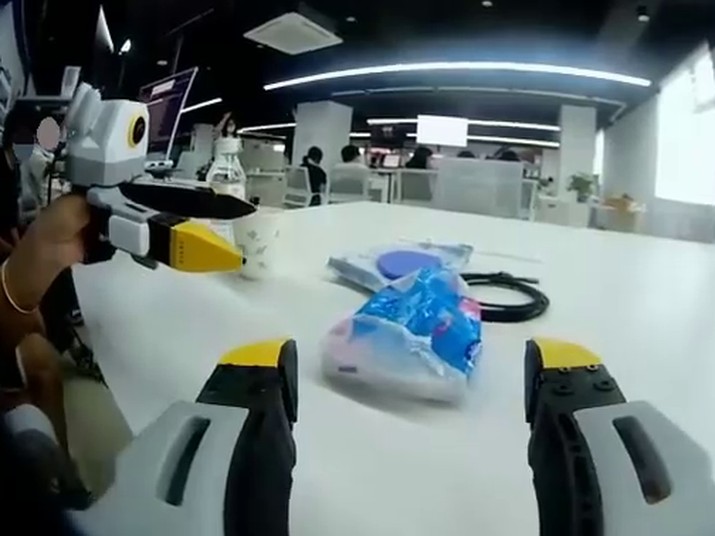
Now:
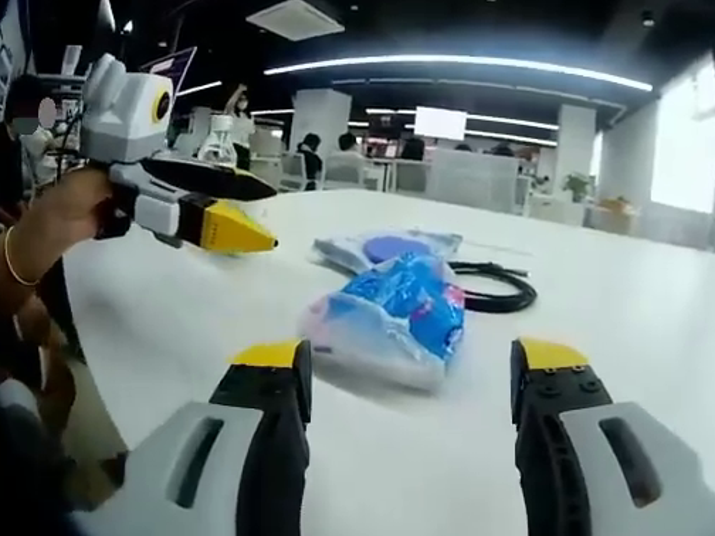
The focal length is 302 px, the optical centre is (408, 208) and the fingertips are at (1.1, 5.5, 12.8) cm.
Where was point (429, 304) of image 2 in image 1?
[448, 320]
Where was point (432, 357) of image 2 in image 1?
[454, 371]
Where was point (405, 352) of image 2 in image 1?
[428, 368]
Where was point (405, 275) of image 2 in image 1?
[424, 294]
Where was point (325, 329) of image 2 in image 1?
[349, 350]
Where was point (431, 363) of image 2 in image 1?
[454, 377]
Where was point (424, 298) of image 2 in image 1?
[444, 315]
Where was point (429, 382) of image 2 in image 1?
[451, 395]
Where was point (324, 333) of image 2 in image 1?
[348, 354]
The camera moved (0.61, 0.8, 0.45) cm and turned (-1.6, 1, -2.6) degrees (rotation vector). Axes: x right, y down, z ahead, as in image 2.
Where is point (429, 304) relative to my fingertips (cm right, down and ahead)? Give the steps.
In image 1: (448, 320)
Lens distortion: small
Without the rotation = (448, 320) rotated by (1.6, -1, 2.6) degrees = (437, 312)
Disparity in x = 437 - 429 = 8 px, too small to triangulate
Depth ≈ 18.5 cm
Right of the camera ≈ 1.3 cm
Down from the camera ≈ 6.1 cm
Offset = (right, down, depth) - fingertips = (1.3, 6.1, 18.5) - (1.1, 5.5, 12.8) = (0.2, 0.6, 5.7) cm
Between the fingers? no
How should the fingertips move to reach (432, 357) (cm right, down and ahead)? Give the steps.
In image 1: (454, 371)
Lens distortion: too large to triangulate
Depth ≈ 15.7 cm
Right of the camera ≈ 1.4 cm
Down from the camera ≈ 8.5 cm
Offset = (right, down, depth) - fingertips = (1.4, 8.5, 15.7) - (1.1, 5.5, 12.8) = (0.3, 3.0, 2.9) cm
Between the fingers? no
